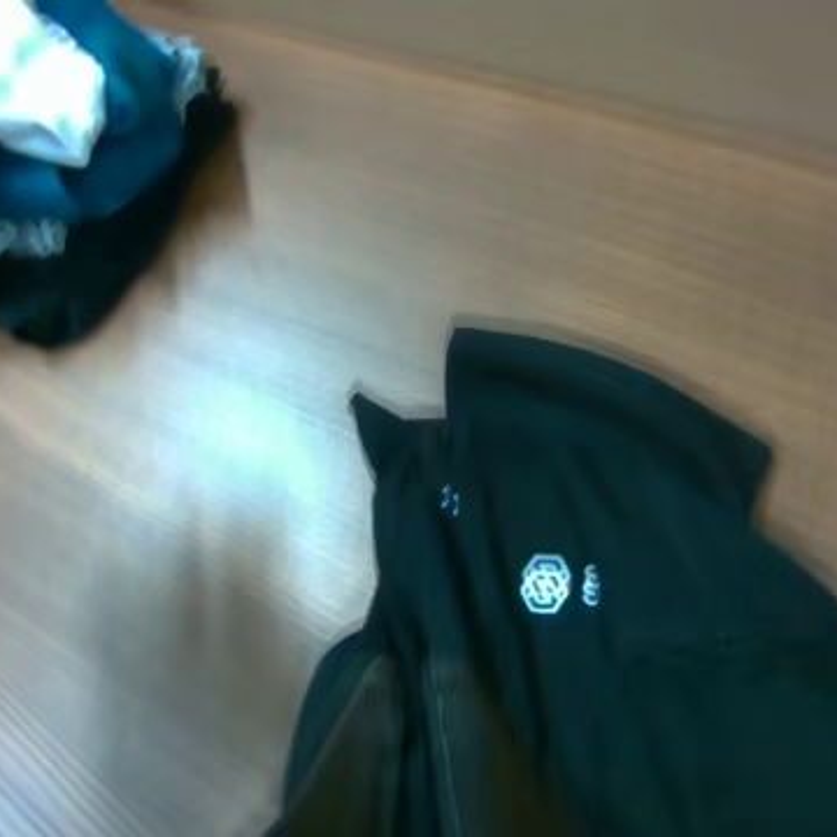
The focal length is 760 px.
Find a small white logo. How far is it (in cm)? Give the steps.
Position in the image: (547, 573)
Edge pixels: (546, 554), (546, 612)
Size in pixels = 612 - 554 = 58 px
Physical size: about 2.9 cm
Distance from the camera = focal length * physical size / size in pixels = 760 * 2.9 / 58 = 38.0 cm
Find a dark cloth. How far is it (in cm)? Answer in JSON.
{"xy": [43, 298], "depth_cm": 50.7}
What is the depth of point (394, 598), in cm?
38.0
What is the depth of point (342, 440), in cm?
44.9
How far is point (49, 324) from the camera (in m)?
0.509
